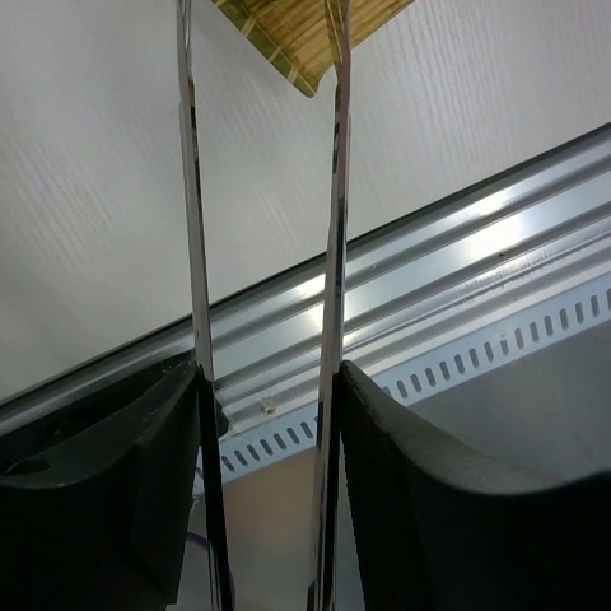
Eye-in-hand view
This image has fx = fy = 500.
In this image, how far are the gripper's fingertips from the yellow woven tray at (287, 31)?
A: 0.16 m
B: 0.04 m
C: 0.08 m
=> A
